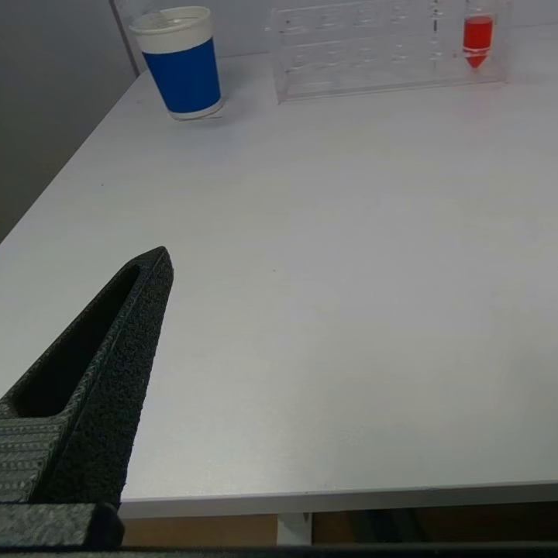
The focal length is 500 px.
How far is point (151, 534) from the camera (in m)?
0.25
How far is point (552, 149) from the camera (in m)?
0.39
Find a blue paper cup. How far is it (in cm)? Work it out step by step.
Position in the image: (173, 32)
Endpoints: (149, 68), (214, 59)
Size in the image = sqrt((214 - 149)**2 + (68 - 59)**2) = 66 px
Real size ~ 6.3 cm
Distance from the camera = focal length * real size / size in the image = 500 * 6.3 / 66 = 47.7 cm
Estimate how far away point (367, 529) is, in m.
0.23
